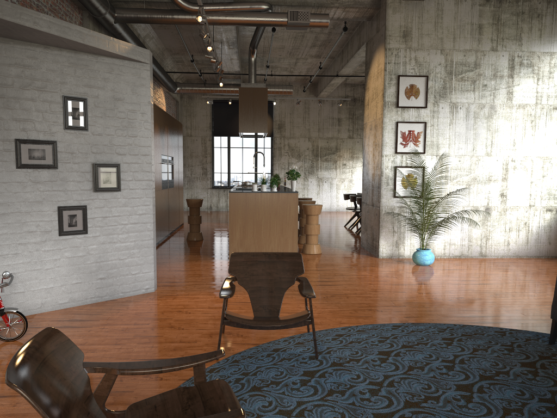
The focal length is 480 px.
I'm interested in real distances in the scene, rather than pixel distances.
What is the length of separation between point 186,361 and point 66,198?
3.60m

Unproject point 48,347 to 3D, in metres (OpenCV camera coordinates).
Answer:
(-1.13, 0.60, 2.36)

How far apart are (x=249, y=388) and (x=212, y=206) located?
1670 cm

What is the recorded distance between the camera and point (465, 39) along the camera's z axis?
8786 mm

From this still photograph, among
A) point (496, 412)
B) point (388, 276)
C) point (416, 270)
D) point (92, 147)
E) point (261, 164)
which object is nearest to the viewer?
point (496, 412)

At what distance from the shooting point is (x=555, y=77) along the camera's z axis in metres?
8.95

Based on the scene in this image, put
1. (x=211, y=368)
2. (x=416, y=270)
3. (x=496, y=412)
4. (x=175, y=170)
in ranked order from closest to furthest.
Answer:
(x=496, y=412)
(x=211, y=368)
(x=416, y=270)
(x=175, y=170)

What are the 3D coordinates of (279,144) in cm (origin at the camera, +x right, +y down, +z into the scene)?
(3, -329, 1984)

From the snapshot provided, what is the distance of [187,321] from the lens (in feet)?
16.9

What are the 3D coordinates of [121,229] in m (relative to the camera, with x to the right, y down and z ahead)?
(-1.97, 0.07, 6.04)

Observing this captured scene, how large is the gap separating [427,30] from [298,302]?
5796mm

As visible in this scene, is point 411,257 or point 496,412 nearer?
point 496,412

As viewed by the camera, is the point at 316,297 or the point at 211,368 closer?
the point at 211,368

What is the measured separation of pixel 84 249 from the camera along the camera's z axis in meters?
5.72

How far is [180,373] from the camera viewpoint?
3.84 meters

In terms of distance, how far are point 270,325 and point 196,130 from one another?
1665cm

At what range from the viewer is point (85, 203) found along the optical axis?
569 cm

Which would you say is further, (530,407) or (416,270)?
(416,270)

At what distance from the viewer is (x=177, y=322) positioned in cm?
513

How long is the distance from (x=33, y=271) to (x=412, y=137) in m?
6.63

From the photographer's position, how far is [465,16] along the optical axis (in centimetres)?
874

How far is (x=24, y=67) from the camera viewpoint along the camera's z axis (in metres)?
5.11

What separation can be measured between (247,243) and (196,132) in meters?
11.9
